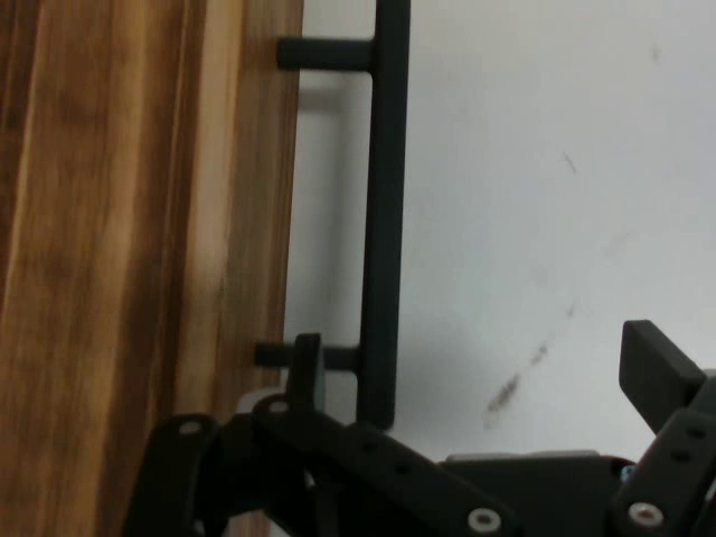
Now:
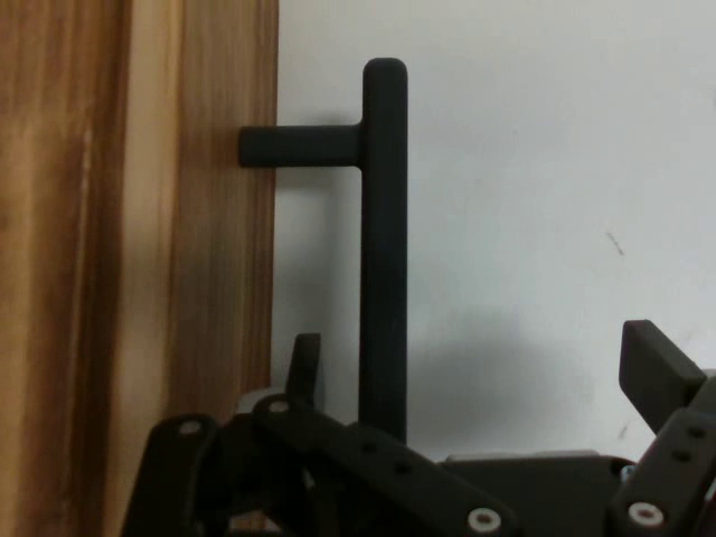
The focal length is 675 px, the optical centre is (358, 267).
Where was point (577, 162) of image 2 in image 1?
[545, 97]
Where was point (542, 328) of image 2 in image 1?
[510, 227]
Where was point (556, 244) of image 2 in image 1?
[525, 161]
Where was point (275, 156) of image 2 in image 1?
[308, 61]
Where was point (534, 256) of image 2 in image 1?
[507, 170]
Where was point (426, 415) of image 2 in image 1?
[414, 293]
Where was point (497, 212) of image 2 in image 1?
[479, 134]
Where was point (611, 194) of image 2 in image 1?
[570, 123]
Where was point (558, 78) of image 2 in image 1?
[533, 31]
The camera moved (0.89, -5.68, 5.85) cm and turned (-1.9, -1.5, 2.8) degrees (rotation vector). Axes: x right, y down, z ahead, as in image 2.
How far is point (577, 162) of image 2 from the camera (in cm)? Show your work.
Match in image 1: (545, 97)
Lens distortion: small
Corrected for the turn = (545, 97) rotated by (1.9, 1.5, -2.8) degrees = (557, 62)
Parallax in y = 62 − 162 = -100 px
Pixels from centre = 62 − 267 = -205 px
Depth = (focal length × move down − pixels from centre × move ahead) / parallax = (675 × (-5.68) − (-205) × 5.85) / (-100) = (-3834 − (-1199.25)) / (-100) = -2634.75 / (-100) = 26.3 cm
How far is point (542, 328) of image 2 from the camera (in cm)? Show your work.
Match in image 1: (510, 227)
Lens distortion: small
Corrected for the turn = (510, 227) rotated by (1.9, 1.5, -2.8) degrees = (526, 196)
Parallax in y = 196 − 328 = -132 px
Pixels from centre = 196 − 267 = -71 px
Depth = (focal length × move down − pixels from centre × move ahead) / parallax = (675 × (-5.68) − (-71) × 5.85) / (-132) = (-3834 − (-415.35)) / (-132) = -3418.65 / (-132) = 25.9 cm
